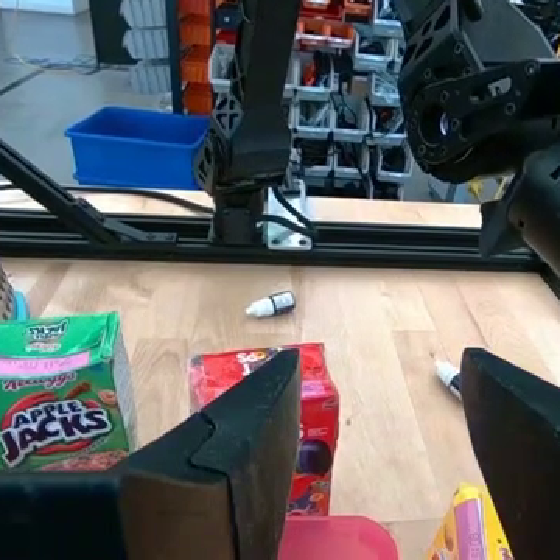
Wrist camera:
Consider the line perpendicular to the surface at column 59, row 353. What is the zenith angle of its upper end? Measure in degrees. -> 10
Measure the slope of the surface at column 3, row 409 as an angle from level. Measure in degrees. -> 88
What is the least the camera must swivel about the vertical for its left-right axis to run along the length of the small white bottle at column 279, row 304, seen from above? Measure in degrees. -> 17
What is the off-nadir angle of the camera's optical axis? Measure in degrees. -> 55
